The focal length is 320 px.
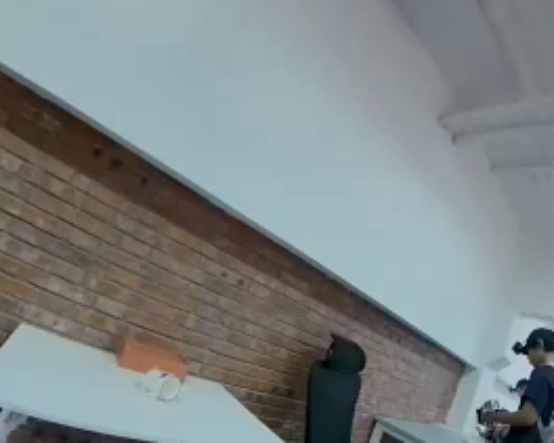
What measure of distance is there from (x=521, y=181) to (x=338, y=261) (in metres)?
2.198

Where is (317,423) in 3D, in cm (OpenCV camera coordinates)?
(14.7, 86.6, 118.5)

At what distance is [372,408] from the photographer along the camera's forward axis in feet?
5.774

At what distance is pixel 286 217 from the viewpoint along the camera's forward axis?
1.368 metres

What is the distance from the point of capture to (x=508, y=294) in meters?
2.559

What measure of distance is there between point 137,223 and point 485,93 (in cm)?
232.8

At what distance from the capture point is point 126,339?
112.4cm

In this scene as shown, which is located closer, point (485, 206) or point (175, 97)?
point (175, 97)

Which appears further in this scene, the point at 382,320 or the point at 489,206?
the point at 489,206

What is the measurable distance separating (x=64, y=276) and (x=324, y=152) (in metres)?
1.152

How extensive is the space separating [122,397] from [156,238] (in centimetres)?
62.6

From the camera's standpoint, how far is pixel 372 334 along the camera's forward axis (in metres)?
1.798

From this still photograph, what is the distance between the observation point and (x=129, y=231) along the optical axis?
46.57 inches

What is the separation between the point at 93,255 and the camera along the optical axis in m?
1.111

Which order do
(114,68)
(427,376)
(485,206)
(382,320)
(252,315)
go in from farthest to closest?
(485,206) → (427,376) → (382,320) → (252,315) → (114,68)

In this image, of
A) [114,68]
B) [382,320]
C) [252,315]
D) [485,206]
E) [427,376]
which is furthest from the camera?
[485,206]

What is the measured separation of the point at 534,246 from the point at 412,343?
1920mm

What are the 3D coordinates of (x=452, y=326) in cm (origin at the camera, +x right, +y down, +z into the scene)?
(132.2, 76.0, 206.3)

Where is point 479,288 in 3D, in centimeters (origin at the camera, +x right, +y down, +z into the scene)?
(172.2, 51.2, 231.3)

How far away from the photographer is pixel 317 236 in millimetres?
1448

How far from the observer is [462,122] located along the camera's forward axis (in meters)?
1.973

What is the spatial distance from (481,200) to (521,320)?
137.2cm
